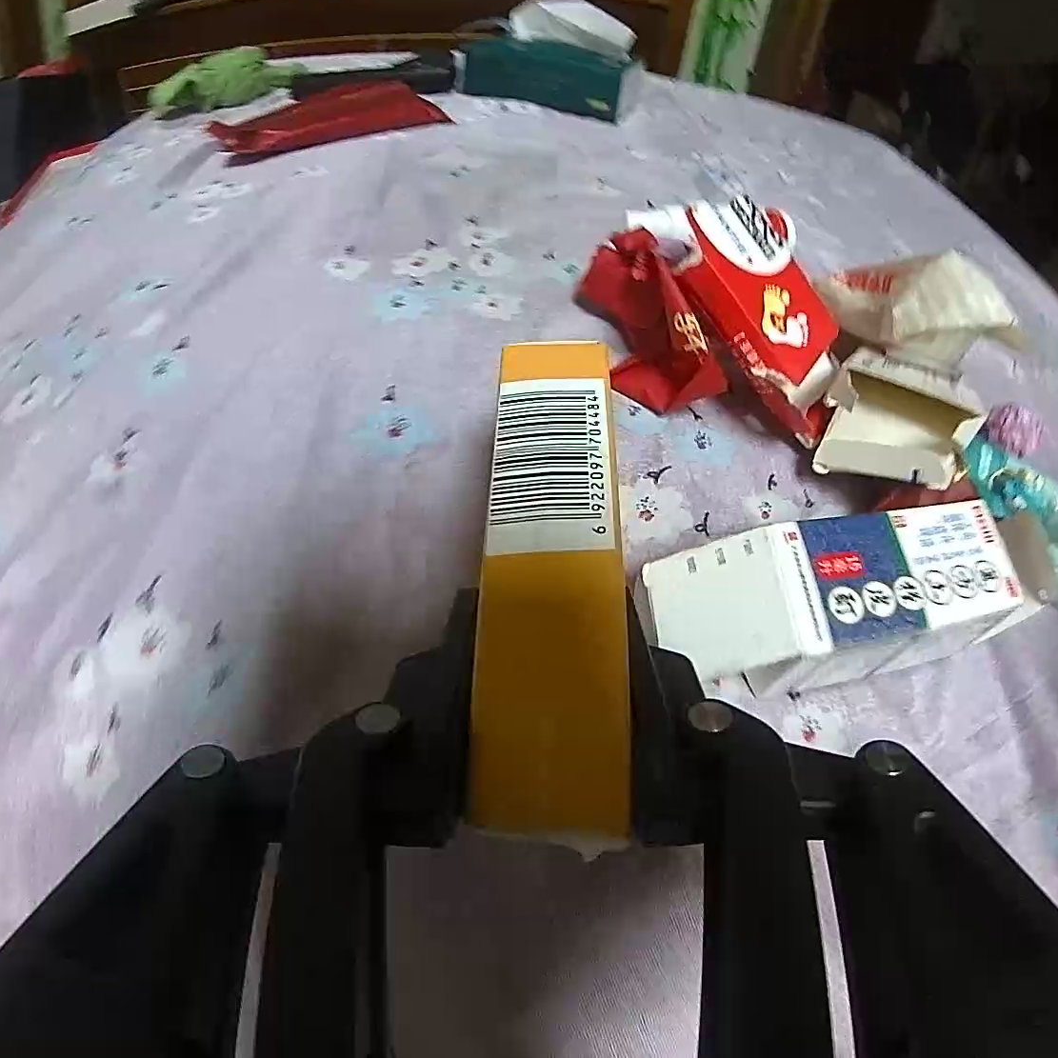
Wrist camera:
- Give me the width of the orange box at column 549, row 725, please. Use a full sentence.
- Width-wise, the orange box at column 549, row 725 comes in at 2.4 cm.
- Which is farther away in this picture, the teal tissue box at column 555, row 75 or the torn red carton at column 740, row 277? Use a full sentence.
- For the teal tissue box at column 555, row 75 versus the torn red carton at column 740, row 277, the deeper object is the teal tissue box.
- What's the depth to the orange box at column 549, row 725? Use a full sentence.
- The scene depth at the orange box at column 549, row 725 is 8.0 cm.
